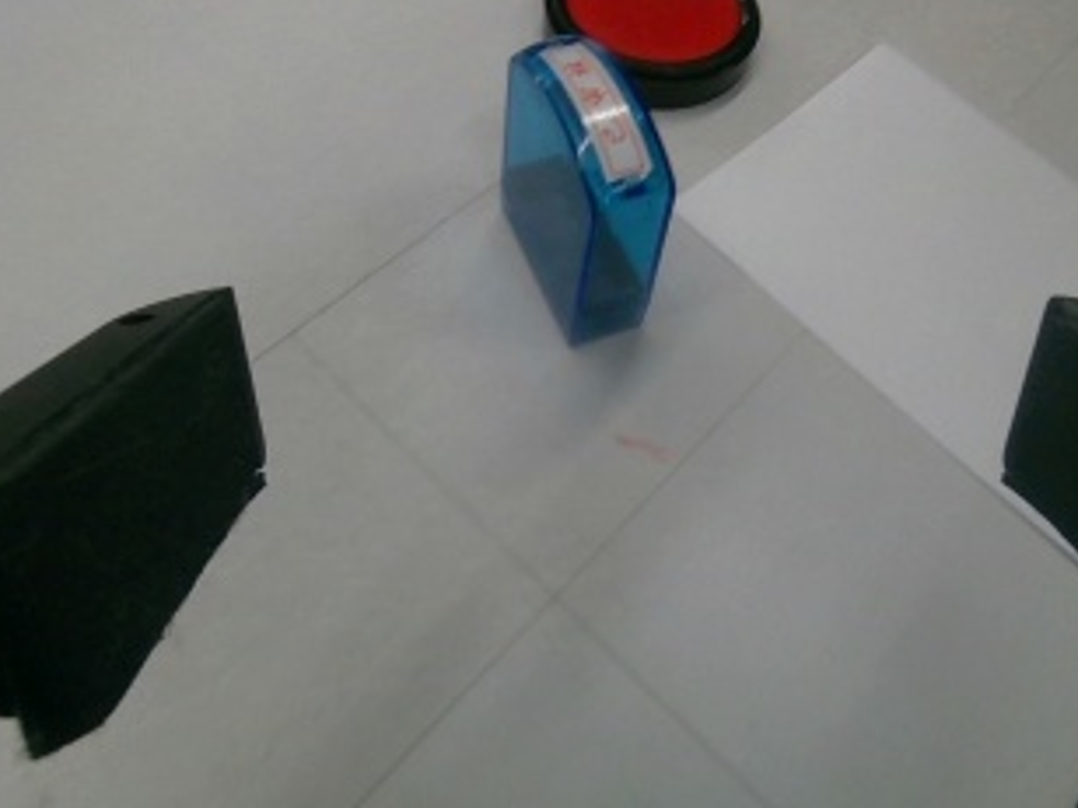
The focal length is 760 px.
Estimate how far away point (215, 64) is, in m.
0.226
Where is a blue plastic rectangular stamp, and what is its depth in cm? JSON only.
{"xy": [589, 176], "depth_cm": 15.0}
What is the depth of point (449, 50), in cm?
23.7
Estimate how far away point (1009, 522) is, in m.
0.183
